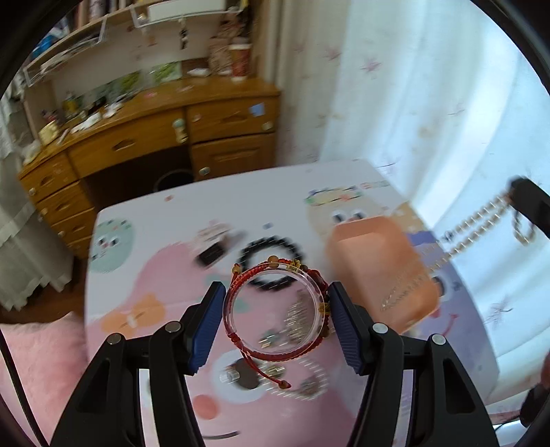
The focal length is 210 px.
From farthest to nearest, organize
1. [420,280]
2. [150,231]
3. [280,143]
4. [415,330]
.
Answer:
[280,143] → [150,231] → [420,280] → [415,330]

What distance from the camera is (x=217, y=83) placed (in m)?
0.684

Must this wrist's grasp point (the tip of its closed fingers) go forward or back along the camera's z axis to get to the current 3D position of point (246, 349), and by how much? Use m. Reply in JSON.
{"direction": "back", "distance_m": 0.025}

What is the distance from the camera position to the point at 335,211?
1.232 feet

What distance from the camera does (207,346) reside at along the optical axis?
80mm

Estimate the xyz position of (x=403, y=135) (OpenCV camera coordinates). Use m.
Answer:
(0.286, -0.216, 0.365)

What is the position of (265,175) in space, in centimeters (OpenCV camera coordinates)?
(-1.6, -11.8, 42.3)

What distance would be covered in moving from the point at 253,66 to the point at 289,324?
3.520 feet

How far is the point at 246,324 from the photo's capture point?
0.811 feet

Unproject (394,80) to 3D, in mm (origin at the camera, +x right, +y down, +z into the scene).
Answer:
(285, -361, 340)

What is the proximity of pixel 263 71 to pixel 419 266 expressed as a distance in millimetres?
927

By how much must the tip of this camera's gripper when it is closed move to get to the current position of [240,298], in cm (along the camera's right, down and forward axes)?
(-4.3, 5.1, 13.7)

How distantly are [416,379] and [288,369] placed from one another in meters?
0.198

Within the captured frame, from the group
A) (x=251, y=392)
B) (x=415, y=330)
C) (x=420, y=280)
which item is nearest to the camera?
(x=251, y=392)

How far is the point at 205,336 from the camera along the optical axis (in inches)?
3.14

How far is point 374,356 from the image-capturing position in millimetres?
63

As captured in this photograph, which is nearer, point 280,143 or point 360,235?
point 360,235

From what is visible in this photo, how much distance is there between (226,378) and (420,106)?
21.69 inches

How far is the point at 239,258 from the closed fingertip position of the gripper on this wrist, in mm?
175

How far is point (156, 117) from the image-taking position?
0.549 m

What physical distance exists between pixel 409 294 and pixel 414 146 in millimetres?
299

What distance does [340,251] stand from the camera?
27.5 cm

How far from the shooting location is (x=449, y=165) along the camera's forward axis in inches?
11.43

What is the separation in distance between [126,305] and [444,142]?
615 mm

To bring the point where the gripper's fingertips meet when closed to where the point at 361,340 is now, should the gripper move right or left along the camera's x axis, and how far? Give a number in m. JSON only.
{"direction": "right", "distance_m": 0.034}

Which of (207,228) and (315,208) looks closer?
(207,228)

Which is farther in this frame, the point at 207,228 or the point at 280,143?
the point at 280,143
